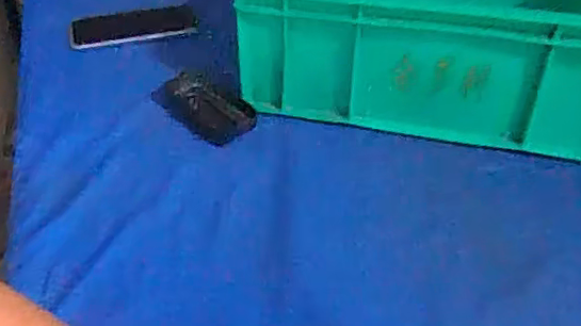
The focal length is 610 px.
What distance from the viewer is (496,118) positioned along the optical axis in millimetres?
593

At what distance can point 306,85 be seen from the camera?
618mm

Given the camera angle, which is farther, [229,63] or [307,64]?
[229,63]

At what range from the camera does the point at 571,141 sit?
59.1 centimetres

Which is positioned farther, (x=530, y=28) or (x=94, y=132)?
(x=94, y=132)

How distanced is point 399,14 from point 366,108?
10.8cm

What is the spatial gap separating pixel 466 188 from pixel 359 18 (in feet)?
0.607

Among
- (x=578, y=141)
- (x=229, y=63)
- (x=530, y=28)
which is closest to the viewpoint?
(x=530, y=28)

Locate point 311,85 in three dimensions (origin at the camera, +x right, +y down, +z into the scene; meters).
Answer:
(0.020, -0.079, 0.616)

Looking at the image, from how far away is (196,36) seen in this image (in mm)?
733

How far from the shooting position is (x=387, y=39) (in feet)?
1.858

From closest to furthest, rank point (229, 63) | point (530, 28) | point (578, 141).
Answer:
point (530, 28)
point (578, 141)
point (229, 63)

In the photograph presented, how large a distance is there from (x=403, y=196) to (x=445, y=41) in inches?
5.94

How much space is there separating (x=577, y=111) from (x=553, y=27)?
0.288 feet

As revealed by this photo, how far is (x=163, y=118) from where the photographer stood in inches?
24.88

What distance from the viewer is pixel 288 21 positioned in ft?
1.856

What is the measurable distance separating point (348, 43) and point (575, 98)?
0.199 m

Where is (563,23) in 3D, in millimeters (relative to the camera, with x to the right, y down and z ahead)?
(220, -116, 518)

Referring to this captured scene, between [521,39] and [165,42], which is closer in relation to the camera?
[521,39]

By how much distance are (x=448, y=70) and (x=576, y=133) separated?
0.408 feet

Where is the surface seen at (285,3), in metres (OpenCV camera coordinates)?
(-0.005, -0.147, 0.551)

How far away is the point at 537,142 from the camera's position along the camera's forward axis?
23.59 inches

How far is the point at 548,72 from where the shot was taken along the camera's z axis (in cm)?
55.0
